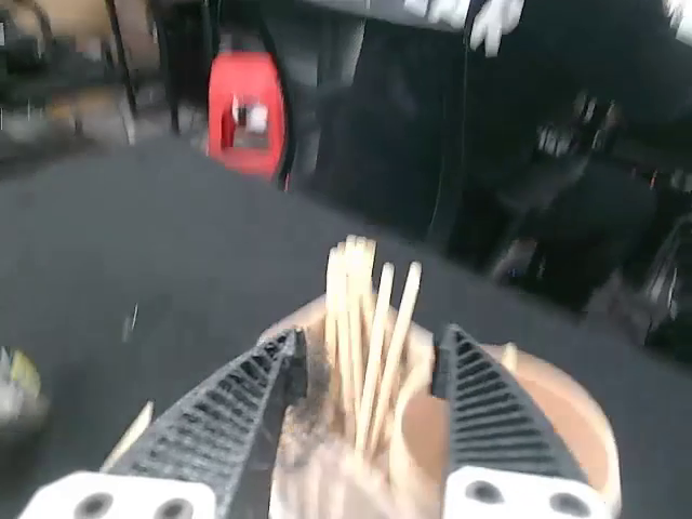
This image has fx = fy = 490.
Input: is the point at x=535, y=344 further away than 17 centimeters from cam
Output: yes
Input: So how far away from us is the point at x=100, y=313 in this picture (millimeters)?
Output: 437 millimeters
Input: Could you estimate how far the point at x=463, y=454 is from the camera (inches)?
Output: 3 inches
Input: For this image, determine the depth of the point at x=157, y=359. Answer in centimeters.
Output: 40 centimeters
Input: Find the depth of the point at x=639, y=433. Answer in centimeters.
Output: 35 centimeters
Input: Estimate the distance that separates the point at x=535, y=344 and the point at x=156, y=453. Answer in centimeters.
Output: 38 centimeters
